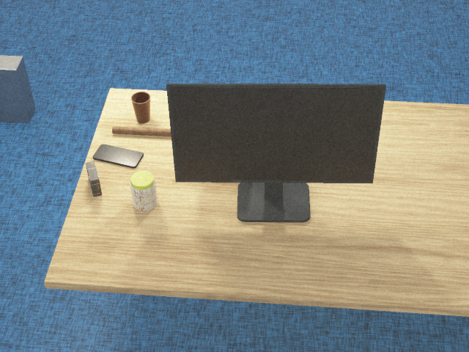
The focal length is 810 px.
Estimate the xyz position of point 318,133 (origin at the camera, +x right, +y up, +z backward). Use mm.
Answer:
(235, 120, -2269)

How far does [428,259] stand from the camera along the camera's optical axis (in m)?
2.297

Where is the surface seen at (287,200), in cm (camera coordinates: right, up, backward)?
(16.2, -7.5, -246.3)

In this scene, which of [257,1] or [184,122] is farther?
[257,1]

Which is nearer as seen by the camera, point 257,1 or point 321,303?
point 321,303

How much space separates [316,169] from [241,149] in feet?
0.760

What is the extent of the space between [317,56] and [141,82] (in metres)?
0.955

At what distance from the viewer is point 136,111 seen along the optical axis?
8.910ft

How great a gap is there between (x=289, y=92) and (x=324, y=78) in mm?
2075

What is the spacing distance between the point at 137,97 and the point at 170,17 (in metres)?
2.021

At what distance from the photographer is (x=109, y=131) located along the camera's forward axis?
8.953 feet

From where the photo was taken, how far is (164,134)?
8.824 ft

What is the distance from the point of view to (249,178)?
239.9cm

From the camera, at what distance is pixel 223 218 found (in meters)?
2.428

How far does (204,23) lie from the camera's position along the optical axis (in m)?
4.600

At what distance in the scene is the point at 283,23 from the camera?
15.038 feet

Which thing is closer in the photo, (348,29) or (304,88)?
(304,88)
